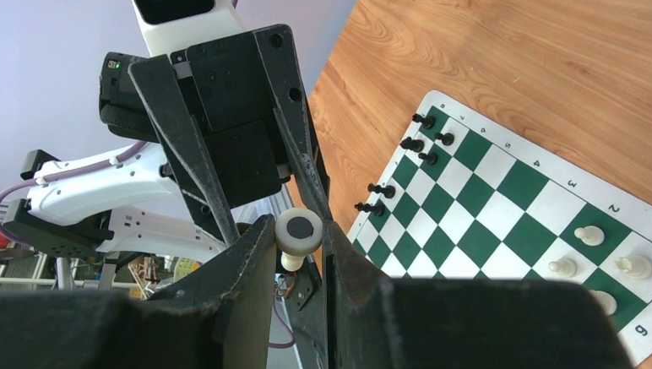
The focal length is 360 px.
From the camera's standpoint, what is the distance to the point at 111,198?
38.4 centimetres

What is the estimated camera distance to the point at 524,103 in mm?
372

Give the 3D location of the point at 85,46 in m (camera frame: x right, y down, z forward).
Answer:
(-0.432, -0.248, 0.628)

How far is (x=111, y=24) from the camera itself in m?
0.62

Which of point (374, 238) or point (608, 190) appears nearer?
point (608, 190)

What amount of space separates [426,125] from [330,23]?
382 millimetres

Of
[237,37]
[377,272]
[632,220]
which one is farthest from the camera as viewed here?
[632,220]

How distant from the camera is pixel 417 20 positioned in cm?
53.6

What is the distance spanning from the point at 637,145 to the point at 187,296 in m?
0.35

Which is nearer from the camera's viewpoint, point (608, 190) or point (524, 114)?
point (608, 190)

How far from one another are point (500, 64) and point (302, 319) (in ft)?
1.63

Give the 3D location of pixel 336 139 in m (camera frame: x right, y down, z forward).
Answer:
(0.019, -0.082, 0.666)

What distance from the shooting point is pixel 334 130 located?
0.68m

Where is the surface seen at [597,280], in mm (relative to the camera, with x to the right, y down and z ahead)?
(215, 76, 293)

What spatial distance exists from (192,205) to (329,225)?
0.12m

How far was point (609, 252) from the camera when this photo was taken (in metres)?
0.29

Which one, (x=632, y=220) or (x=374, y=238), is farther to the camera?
(x=374, y=238)

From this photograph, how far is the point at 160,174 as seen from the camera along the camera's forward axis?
0.35 metres

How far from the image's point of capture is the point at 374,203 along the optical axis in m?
0.54

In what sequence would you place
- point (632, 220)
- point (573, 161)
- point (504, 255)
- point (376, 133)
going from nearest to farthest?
point (632, 220)
point (573, 161)
point (504, 255)
point (376, 133)

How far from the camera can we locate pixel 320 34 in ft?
2.42

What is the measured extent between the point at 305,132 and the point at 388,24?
0.48 metres
